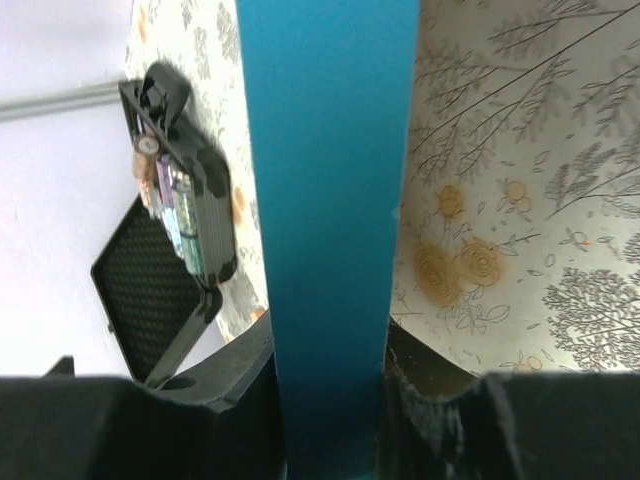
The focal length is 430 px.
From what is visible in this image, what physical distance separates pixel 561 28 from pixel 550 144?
4.6 cm

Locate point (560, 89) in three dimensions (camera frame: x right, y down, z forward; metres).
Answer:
(0.100, -0.063, 0.177)

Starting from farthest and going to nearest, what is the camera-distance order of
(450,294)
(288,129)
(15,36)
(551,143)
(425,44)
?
(15,36), (450,294), (425,44), (551,143), (288,129)

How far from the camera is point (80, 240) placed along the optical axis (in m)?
0.883

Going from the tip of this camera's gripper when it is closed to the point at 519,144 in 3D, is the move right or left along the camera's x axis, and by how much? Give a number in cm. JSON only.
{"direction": "right", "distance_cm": 9.1}

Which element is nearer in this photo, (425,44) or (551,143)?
(551,143)

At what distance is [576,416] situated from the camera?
0.031m

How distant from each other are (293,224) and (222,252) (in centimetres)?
56.3

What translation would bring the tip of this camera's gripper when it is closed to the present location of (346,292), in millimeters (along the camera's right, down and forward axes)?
(2, -11, -72)

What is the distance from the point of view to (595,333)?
0.197 m

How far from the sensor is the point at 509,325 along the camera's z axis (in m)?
0.241

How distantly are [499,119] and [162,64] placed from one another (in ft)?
1.809

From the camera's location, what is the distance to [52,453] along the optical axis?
31mm

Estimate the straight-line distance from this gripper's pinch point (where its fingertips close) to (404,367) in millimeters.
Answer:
71

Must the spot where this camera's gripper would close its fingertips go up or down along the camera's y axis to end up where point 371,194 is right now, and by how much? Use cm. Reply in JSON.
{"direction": "up", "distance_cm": 2.7}

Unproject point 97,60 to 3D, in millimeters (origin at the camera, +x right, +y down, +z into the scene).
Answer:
(-414, -334, 810)

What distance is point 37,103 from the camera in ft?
2.815

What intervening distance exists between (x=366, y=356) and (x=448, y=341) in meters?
0.225

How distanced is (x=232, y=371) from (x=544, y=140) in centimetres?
17.4

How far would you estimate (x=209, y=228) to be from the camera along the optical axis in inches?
22.83

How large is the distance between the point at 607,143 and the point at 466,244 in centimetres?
9.5

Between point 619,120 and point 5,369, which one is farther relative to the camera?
point 5,369

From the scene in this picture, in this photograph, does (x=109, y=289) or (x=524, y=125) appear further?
(x=109, y=289)

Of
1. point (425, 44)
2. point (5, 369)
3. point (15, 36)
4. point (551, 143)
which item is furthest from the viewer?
point (5, 369)

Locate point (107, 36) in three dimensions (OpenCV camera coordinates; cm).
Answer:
(-36.3, -34.8, 74.5)

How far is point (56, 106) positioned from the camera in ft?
2.876

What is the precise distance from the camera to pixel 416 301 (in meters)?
0.308
